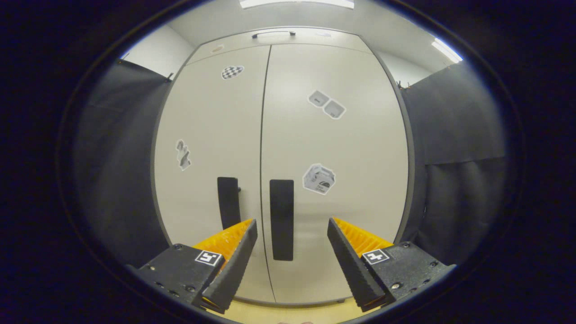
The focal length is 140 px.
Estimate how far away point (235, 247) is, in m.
0.090
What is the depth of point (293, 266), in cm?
20.8
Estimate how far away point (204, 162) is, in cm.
21.4
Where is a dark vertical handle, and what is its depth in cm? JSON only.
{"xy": [281, 186], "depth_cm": 17.9}
